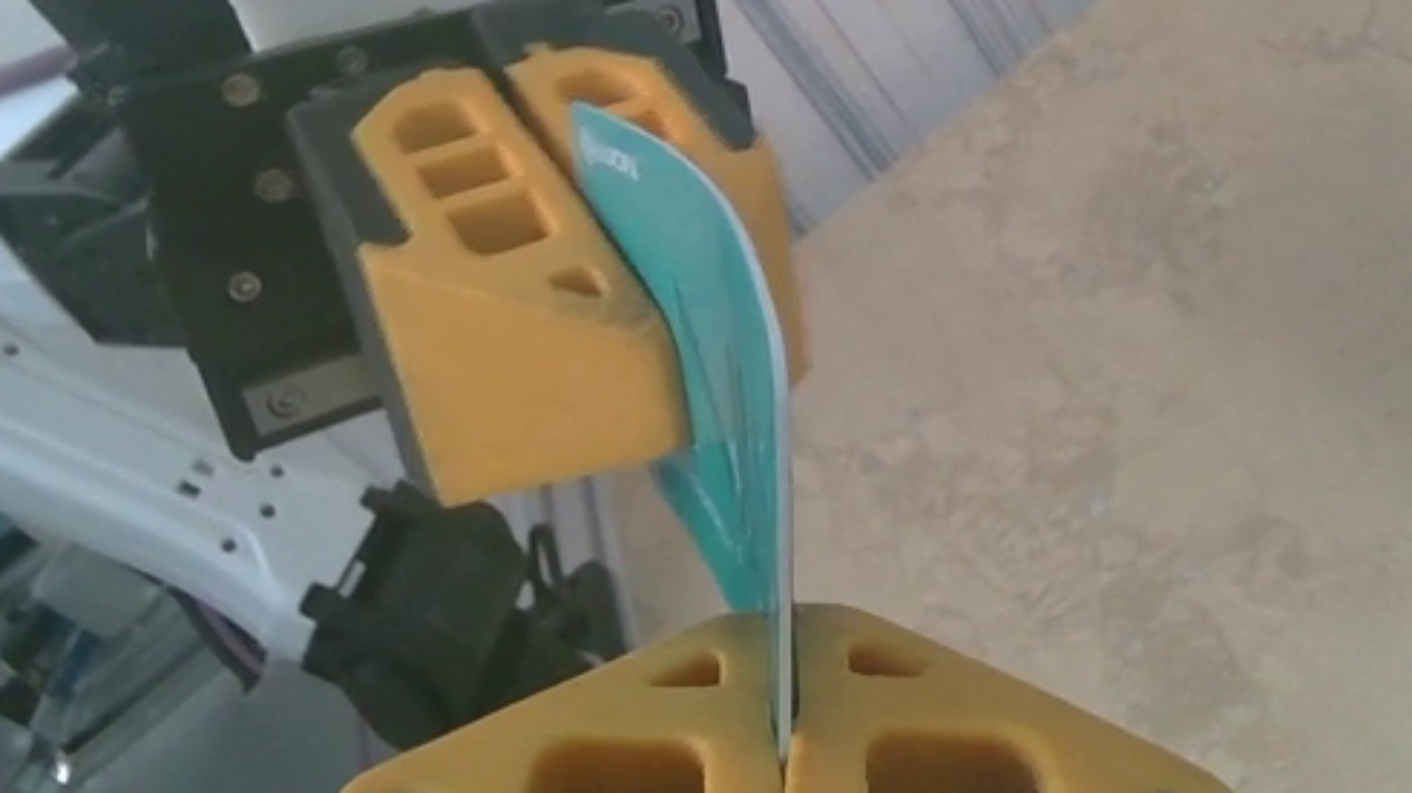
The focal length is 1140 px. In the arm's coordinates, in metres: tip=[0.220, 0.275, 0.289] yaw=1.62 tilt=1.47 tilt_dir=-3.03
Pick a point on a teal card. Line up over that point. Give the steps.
Teal card: at (729, 337)
Where the gripper would land: below the image
Offset right in the image ≈ 0.002 m
Offset up in the image ≈ 0.027 m
Image right, in the arm's axes = (cos(yaw), sin(yaw)) = (cos(1.62), sin(1.62)) = (-0.049, 0.999)
Image up, in the arm's axes = (-sin(yaw), cos(yaw)) = (-0.999, -0.049)
Move = offset right × image right + offset up × image up = 0.002 × (-0.049, 0.999) + 0.027 × (-0.999, -0.049) = (-0.027, 0.001) m
Target = tip + move = (0.220, 0.275) + (-0.027, 0.001) = (0.193, 0.276) m
Distance to move = √((-0.027)² + 0.001²) = 0.027 m
Already lined up (within 0.02 m)? 0.027 ≥ 0.02, so no
